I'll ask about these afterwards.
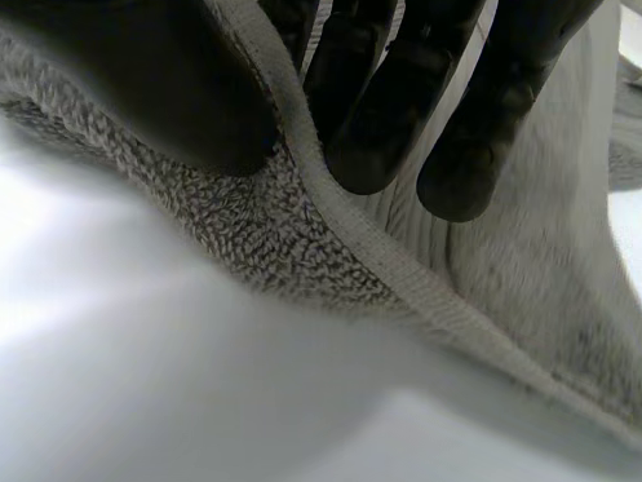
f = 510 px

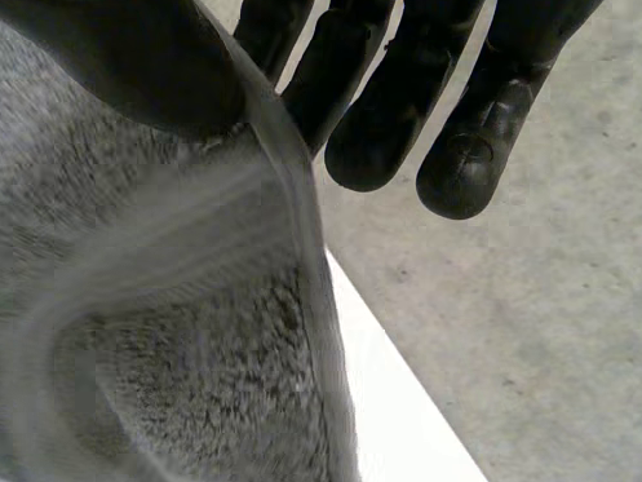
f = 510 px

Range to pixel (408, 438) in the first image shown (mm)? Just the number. 167
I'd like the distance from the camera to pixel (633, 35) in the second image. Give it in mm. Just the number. 601
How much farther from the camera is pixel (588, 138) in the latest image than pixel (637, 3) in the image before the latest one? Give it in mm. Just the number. 85
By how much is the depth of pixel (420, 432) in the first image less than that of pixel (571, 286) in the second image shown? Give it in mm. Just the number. 488
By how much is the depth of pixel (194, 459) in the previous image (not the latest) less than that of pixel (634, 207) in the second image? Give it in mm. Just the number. 471
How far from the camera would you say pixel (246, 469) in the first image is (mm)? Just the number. 150
